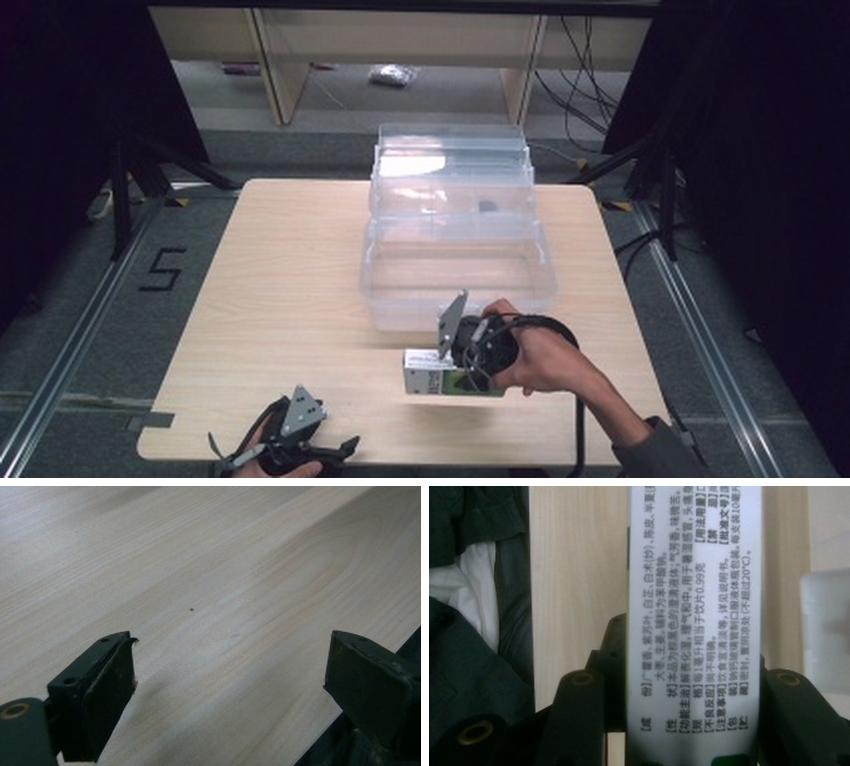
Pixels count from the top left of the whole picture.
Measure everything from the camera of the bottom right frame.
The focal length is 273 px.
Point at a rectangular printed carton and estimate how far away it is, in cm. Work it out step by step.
Location: (691, 616)
Edge pixels: (627, 615), (760, 616)
Span in the image = √((760 − 627)² + (616 − 615)²) = 133 px
Actual span ≈ 3.3 cm
Depth = focal length × actual span ÷ span in the image = 273 × 3.3 ÷ 133 = 6.8 cm
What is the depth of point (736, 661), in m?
0.07
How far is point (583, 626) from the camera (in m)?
0.21
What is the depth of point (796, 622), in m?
0.21
